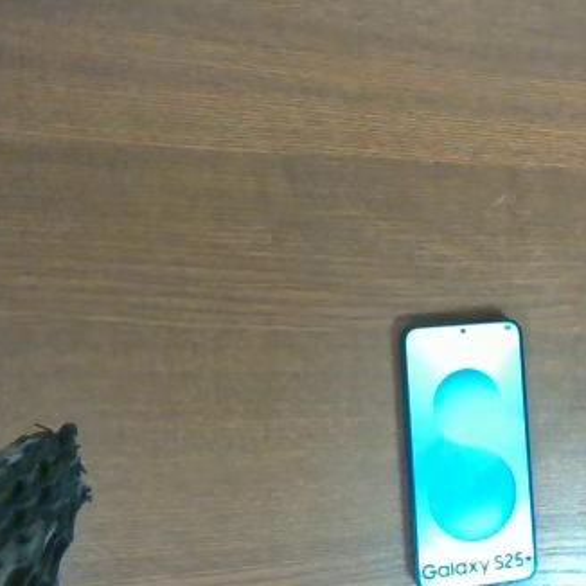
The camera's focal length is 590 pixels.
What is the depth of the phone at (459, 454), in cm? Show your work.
Actual span ≈ 7.2 cm
Edge pixels: (410, 457), (526, 450)
Apparent span = sqrt((526 - 410)^2 + (457 - 450)^2) = 116 px
Distance from the camera = focal length * actual span / apparent span = 590 * 7.2 / 116 = 36.6 cm
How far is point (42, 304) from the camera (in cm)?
32.1
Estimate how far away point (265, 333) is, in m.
0.342
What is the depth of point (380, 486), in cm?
34.8
